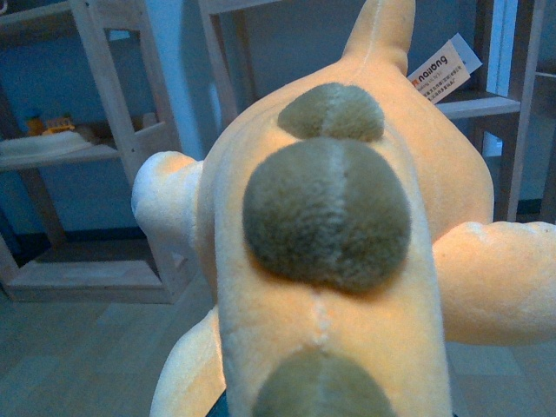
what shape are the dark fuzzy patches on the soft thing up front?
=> Rounded, roughly oval.
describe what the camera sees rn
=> A cream-coloured plush toy with grey-green patches fills the middle of the view, with wooden shelving against a blue wall behind it.
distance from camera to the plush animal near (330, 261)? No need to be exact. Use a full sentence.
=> The plush animal near (330, 261) is at a depth of 5 cm.
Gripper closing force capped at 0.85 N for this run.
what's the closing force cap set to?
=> 0.85 N
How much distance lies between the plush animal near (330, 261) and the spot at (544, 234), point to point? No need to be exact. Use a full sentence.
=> The 3D distance between the plush animal near (330, 261) and the spot at (544, 234) comes to 10 cm.
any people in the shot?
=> No, nobody in view.
